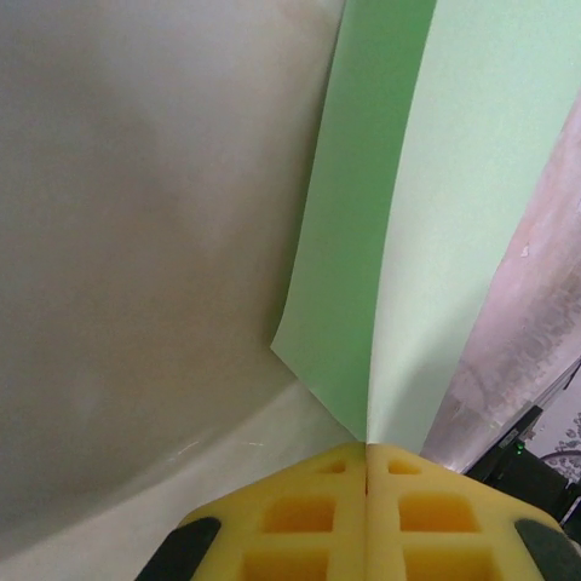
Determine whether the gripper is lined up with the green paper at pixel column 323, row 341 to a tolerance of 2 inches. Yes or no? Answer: Yes.
